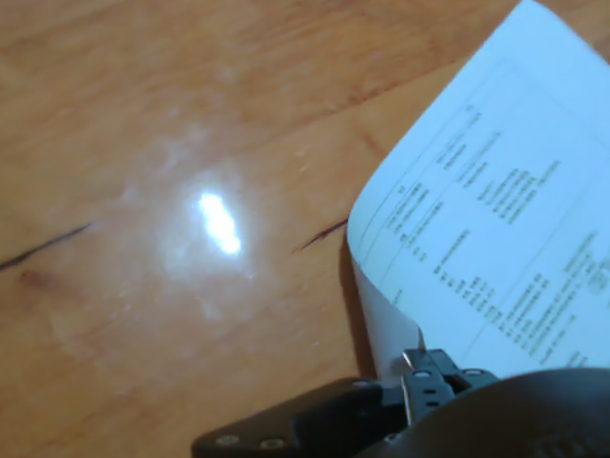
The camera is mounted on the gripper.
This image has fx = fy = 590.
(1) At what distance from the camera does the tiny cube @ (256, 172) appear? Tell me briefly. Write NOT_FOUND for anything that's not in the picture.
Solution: NOT_FOUND
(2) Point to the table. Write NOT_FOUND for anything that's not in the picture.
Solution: (95, 148)
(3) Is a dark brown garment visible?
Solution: no
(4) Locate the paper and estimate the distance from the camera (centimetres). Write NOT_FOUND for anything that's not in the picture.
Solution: (540, 240), 32.6cm
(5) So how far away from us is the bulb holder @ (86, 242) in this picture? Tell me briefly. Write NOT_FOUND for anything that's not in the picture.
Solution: NOT_FOUND
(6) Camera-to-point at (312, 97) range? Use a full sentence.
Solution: The distance between the camera and the point at (312, 97) comes out to 32.4cm.
